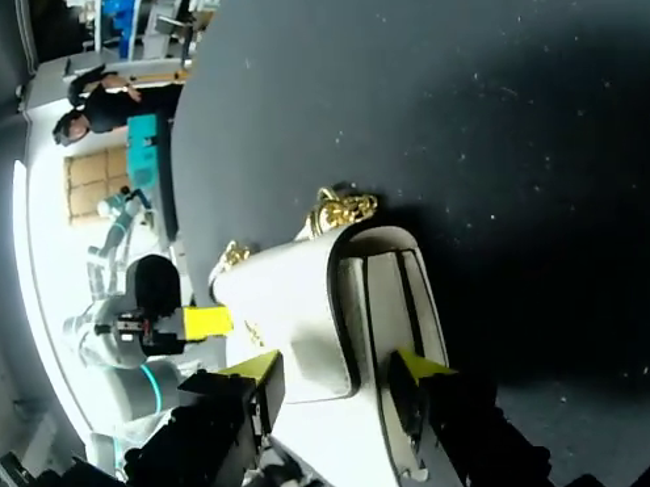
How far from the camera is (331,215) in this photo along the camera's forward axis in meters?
0.129

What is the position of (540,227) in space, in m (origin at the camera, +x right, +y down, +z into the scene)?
(0.066, -0.005, 0.067)

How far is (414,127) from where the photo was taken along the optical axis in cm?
9.9

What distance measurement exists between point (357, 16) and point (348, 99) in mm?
47

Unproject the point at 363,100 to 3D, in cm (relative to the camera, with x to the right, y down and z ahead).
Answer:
(1.7, -6.6, 11.6)

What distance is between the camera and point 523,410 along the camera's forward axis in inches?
2.93

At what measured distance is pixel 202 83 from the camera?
0.335 meters

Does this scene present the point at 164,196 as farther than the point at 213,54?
Yes

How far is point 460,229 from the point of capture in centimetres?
9.2

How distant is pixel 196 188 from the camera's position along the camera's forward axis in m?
0.423

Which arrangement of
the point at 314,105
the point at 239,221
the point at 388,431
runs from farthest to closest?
the point at 239,221 > the point at 314,105 > the point at 388,431

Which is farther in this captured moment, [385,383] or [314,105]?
[314,105]

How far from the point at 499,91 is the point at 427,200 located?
5.0 cm

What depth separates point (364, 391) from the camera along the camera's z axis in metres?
0.094

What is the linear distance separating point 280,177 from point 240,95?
110 millimetres

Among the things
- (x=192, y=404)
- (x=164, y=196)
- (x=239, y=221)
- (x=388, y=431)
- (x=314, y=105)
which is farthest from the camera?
(x=164, y=196)

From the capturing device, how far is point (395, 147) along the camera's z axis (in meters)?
0.108

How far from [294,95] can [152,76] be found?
3.548 meters

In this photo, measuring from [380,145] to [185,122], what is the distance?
1.612 feet

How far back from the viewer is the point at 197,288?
1.973ft

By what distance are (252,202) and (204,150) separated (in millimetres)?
186

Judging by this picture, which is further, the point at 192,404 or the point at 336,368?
the point at 336,368

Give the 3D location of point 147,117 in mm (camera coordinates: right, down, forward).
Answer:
(-928, -654, 1125)
